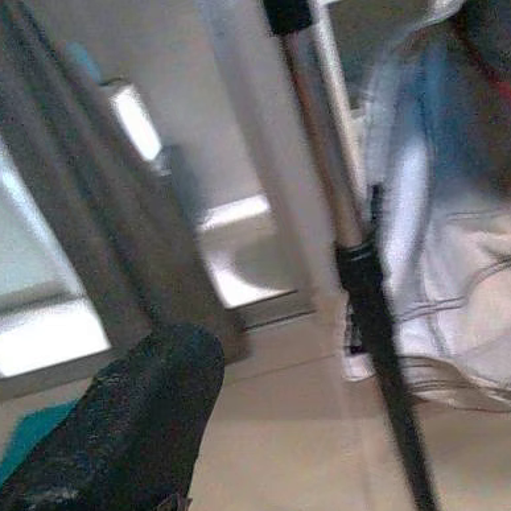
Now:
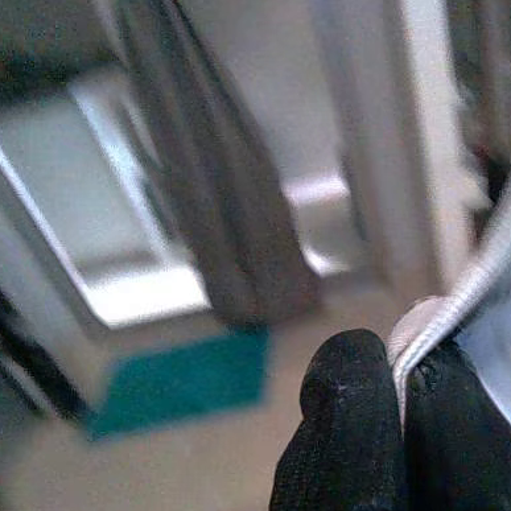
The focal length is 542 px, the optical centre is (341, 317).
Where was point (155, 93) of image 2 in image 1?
[16, 125]
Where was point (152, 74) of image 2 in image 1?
[10, 104]
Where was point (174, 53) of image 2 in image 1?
[35, 79]
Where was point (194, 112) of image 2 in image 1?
[68, 145]
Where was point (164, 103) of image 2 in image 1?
[29, 136]
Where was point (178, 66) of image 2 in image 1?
[42, 94]
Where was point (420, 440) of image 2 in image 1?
on the gripper
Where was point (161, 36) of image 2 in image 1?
[16, 59]
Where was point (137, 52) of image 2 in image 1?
out of view
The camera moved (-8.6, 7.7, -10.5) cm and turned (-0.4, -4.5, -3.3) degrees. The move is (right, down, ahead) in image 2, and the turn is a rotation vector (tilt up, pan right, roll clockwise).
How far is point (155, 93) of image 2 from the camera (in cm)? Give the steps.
In image 1: (16, 125)
Lens distortion: small
Without the rotation = (16, 125) rotated by (0.4, 4.5, 3.3) degrees = (82, 112)
Disparity in x = 82 − 155 = -73 px
Pixels from centre = 82 − 341 = -259 px
Depth = (focal length × move right − pixels from centre × move ahead) / disparity = (542 × (-8.6) − (-259) × (-10.5)) / (-73) = (-4661.2 − 2719.5) / (-73) = -7380.7 / (-73) = 101.1 cm
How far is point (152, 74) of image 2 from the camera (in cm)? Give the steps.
In image 1: (10, 104)
Lens distortion: small
Without the rotation = (10, 104) rotated by (0.4, 4.5, 3.3) degrees = (77, 92)
Disparity in x = 77 − 152 = -75 px
Pixels from centre = 77 − 341 = -264 px
Depth = (focal length × move right − pixels from centre × move ahead) / disparity = (542 × (-8.6) − (-264) × (-10.5)) / (-75) = (-4661.2 − 2772) / (-75) = -7433.2 / (-75) = 99.1 cm
